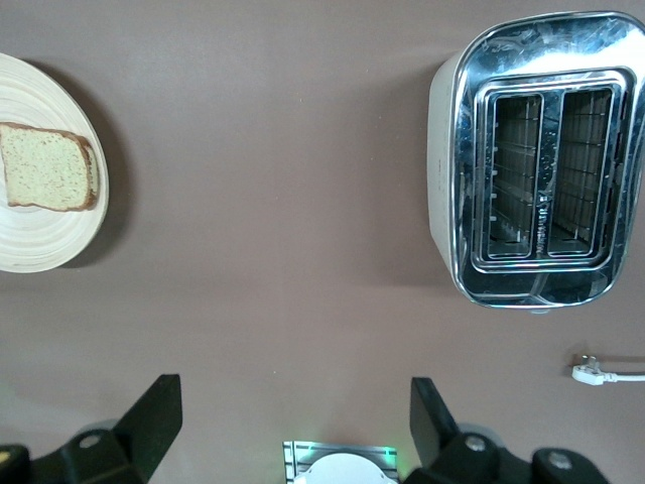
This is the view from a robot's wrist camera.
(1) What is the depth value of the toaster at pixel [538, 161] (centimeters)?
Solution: 32.7 centimeters or so.
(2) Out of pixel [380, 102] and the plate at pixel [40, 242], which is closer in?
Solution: I'd say pixel [380, 102].
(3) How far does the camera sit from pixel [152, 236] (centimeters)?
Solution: About 58.9 centimeters.
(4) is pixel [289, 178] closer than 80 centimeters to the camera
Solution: Yep.
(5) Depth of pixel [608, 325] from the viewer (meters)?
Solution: Depth: 0.552 meters.
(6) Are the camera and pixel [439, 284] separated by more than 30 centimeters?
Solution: Yep.
